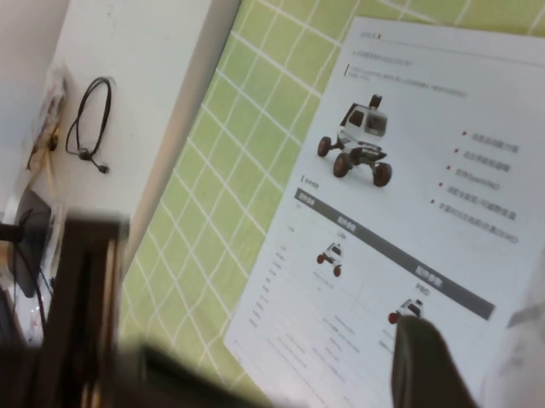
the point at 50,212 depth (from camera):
34.0in
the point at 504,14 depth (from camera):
12.0in
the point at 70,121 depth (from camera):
34.7in
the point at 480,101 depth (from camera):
11.8in
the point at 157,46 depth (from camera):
26.4in
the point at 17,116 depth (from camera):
43.6in
